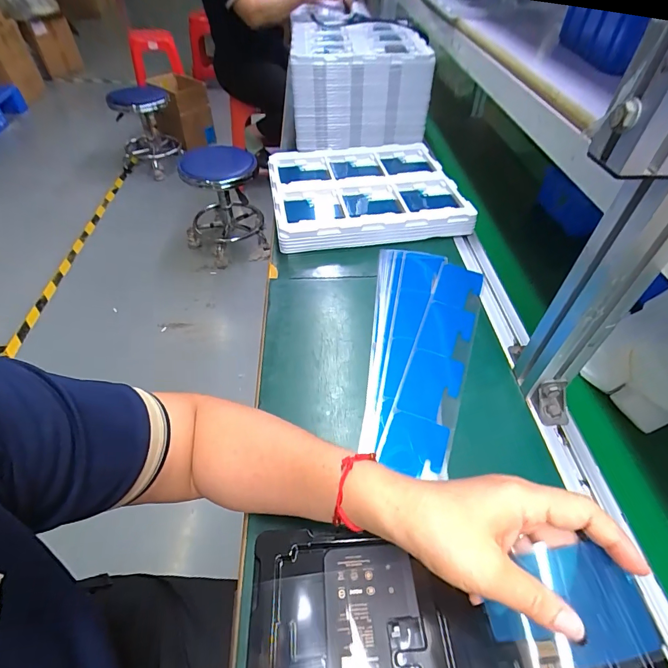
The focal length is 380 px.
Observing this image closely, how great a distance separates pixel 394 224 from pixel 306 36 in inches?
17.92

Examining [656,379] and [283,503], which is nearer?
[283,503]

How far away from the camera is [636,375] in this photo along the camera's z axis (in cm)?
40.2

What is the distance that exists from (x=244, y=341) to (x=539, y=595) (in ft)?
4.494

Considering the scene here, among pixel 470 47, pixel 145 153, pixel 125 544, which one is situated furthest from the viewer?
pixel 145 153

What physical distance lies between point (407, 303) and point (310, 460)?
0.953ft

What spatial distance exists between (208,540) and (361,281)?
866 millimetres

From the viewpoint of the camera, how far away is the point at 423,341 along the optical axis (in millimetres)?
469

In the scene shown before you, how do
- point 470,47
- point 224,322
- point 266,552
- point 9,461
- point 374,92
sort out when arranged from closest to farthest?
point 9,461
point 266,552
point 470,47
point 374,92
point 224,322

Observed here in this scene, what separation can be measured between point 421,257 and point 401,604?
0.456m

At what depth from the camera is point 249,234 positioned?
68.26 inches

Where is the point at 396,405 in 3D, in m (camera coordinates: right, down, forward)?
(0.068, 0.077, 0.410)

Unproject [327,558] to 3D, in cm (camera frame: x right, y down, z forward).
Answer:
(-0.5, 17.6, 29.7)

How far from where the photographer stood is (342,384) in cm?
43.5

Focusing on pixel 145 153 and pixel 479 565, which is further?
pixel 145 153

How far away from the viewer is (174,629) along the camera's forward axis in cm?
38.7

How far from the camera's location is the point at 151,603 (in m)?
0.404

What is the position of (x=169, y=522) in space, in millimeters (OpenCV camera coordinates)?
(-437, 501, 1007)

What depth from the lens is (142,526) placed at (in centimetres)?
99.1

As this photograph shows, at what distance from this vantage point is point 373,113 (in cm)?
76.5

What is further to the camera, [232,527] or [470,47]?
[232,527]

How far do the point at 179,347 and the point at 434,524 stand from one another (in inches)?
56.53

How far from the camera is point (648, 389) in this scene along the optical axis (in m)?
0.392
